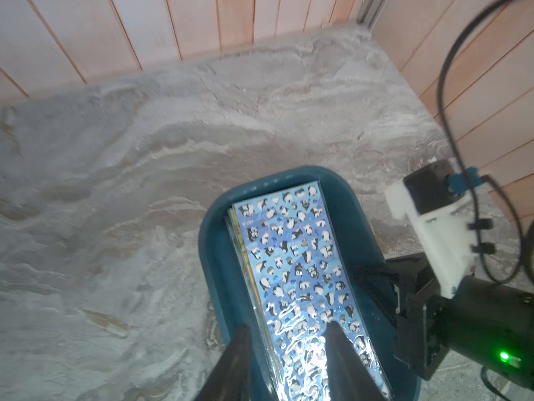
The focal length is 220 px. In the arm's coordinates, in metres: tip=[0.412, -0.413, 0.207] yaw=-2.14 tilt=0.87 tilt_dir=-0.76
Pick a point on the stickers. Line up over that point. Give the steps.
Stickers: at (293, 263)
Where the gripper would land: (259, 315)
Gap right in the picture ≈ 0.031 m
Gap up in the picture ≈ 0.044 m
Picture right, in the arm's axes = (cos(yaw), sin(yaw)) = (cos(-2.14), sin(-2.14)) = (-0.539, -0.842)
Picture up, in the arm's axes = (-sin(yaw), cos(yaw)) = (0.842, -0.539)
Move = gap right * picture right + gap up * picture up = 0.031 * (-0.539, -0.842) + 0.044 * (0.842, -0.539) = (0.020, -0.050) m
Goal = tip + move = (0.412, -0.413) + (0.020, -0.050) = (0.432, -0.463) m
Length of the move = sqrt(0.020^2 + (-0.050)^2) = 0.054 m
Lined up before the move (within 0.02 m)? 0.054 >= 0.02, so no
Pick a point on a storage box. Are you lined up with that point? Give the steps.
Storage box: at (213, 243)
Where the gripper would land: (259, 315)
Gap right in the picture ≈ -0.048 m
Gap up in the picture ≈ 0.060 m
Picture right, in the arm's axes = (cos(yaw), sin(yaw)) = (cos(-2.14), sin(-2.14)) = (-0.539, -0.842)
Picture up, in the arm's axes = (-sin(yaw), cos(yaw)) = (0.842, -0.539)
Move = gap right * picture right + gap up * picture up = -0.048 * (-0.539, -0.842) + 0.060 * (0.842, -0.539) = (0.076, 0.008) m
Goal = tip + move = (0.412, -0.413) + (0.076, 0.008) = (0.488, -0.405) m
Length of the move = sqrt(0.076^2 + 0.008^2) = 0.076 m
Lined up (within 0.02 m)? 0.076 >= 0.02, so no
